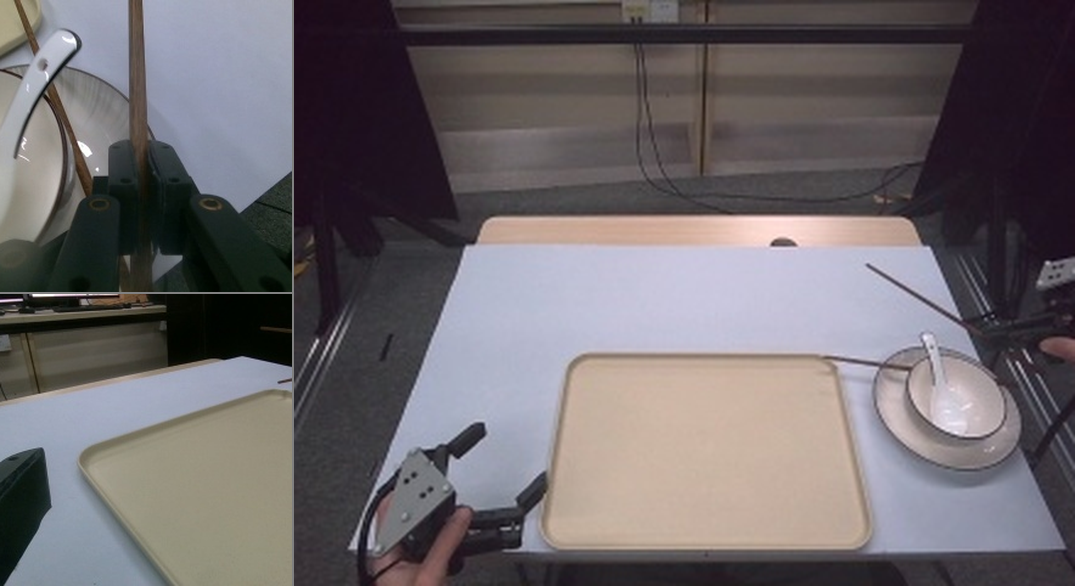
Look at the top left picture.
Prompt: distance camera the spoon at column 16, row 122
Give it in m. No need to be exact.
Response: Around 0.12 m.

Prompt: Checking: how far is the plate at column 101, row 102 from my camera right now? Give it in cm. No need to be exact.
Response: Around 18 cm.

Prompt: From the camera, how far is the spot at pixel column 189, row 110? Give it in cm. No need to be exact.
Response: Around 20 cm.

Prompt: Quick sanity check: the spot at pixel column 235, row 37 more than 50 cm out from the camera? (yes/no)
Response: No.

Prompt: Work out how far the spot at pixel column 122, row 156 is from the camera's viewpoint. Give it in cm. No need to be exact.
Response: Around 9 cm.

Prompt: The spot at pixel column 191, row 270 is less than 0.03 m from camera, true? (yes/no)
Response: No.

